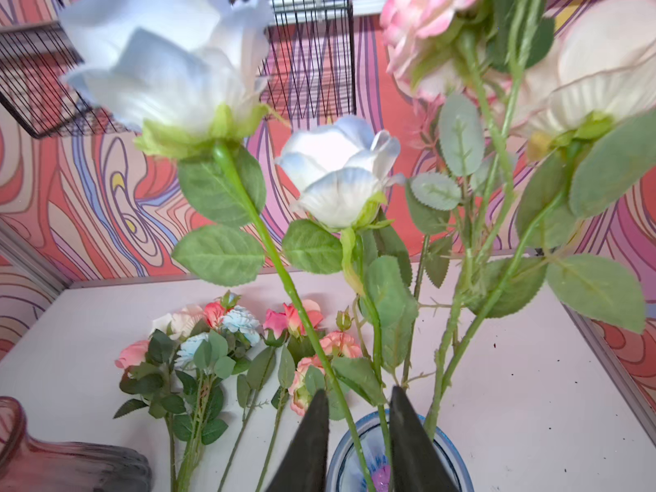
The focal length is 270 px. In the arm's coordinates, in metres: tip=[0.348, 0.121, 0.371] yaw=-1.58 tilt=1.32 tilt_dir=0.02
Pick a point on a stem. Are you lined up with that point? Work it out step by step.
Stem: at (259, 224)
Where the gripper would land if lowered straight down: below the image
Error right in the image ≈ -0.037 m
Error up in the image ≈ 0.058 m
Image right, in the arm's axes = (cos(yaw), sin(yaw)) = (cos(-1.58), sin(-1.58)) = (-0.009, -1.000)
Image up, in the arm's axes = (-sin(yaw), cos(yaw)) = (1.000, -0.009)
Move = error right × image right + error up × image up = -0.037 × (-0.009, -1.000) + 0.058 × (1.000, -0.009) = (0.058, 0.036) m
New position = tip + move = (0.348, 0.121) + (0.058, 0.036) = (0.406, 0.157) m
Distance to move = √(0.058² + 0.036²) = 0.068 m
Lined up (within 0.02 m)? 0.068 ≥ 0.02, so no
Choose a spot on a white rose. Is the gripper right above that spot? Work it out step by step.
White rose: at (319, 169)
Where the gripper would land if lowered straight down: below the image
Error right in the image ≈ -0.008 m
Error up in the image ≈ 0.064 m
Image right, in the arm's axes = (cos(yaw), sin(yaw)) = (cos(-1.58), sin(-1.58)) = (-0.009, -1.000)
Image up, in the arm's axes = (-sin(yaw), cos(yaw)) = (1.000, -0.009)
Move = error right × image right + error up × image up = -0.008 × (-0.009, -1.000) + 0.064 × (1.000, -0.009) = (0.064, 0.007) m
New position = tip + move = (0.348, 0.121) + (0.064, 0.007) = (0.412, 0.128) m
Distance to move = √(0.064² + 0.007²) = 0.064 m
Lined up (within 0.02 m)? 0.064 ≥ 0.02, so no
